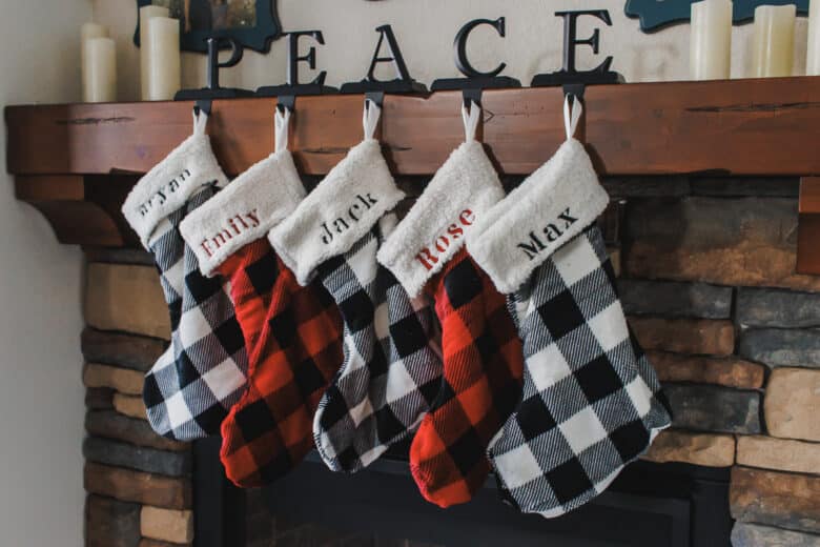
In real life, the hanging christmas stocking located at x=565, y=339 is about 0.51 meters long.
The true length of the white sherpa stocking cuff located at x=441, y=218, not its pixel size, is 0.20 meters.
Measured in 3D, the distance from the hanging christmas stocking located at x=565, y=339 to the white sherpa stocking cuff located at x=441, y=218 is 0.23 meters.
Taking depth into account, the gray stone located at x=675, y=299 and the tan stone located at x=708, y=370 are 0.11 meters apart.
